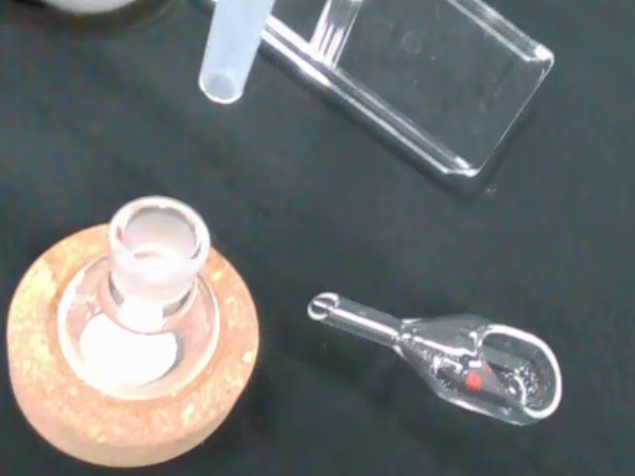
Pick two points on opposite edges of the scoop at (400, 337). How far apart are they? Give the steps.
Physical size ≈ 10.9 cm
Opposite edges: (309, 306), (561, 393)
Size in pixels = √((561 − 309)² + (393 − 306)²) = 267 px
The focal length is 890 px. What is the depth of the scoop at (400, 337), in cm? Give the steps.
Distance = focal length × physical size ÷ size in pixels = 890 × 10.9 ÷ 267 = 36.3 cm
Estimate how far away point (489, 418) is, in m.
0.364
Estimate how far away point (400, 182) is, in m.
0.397
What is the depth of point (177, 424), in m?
0.293
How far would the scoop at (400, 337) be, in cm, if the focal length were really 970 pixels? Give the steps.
Distance = focal length × physical size ÷ size in pixels = 970 × 10.9 ÷ 267 = 39.6 cm
